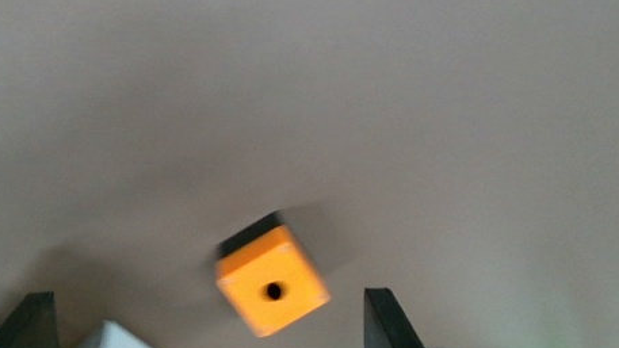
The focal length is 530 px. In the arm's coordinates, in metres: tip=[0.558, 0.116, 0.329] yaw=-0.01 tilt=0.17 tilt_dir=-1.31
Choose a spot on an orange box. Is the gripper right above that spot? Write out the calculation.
Orange box: at (266, 276)
Going straight down, the gripper lands at: (212, 76)
Offset right in the picture ≈ 0.045 m
Offset up in the picture ≈ -0.175 m
Picture right, in the arm's axes = (cos(yaw), sin(yaw)) = (cos(-0.01), sin(-0.01)) = (1.000, -0.010)
Picture up, in the arm's axes = (-sin(yaw), cos(yaw)) = (0.010, 1.000)
Move = offset right * picture right + offset up * picture up = 0.045 * (1.000, -0.010) + (-0.175) * (0.010, 1.000) = (0.043, -0.175) m
New position = tip + move = (0.558, 0.116) + (0.043, -0.175) = (0.601, -0.059) m
Length of the move = sqrt(0.043^2 + (-0.175)^2) = 0.180 m
Lined up (within 0.02 m)? 0.180 >= 0.02, so no
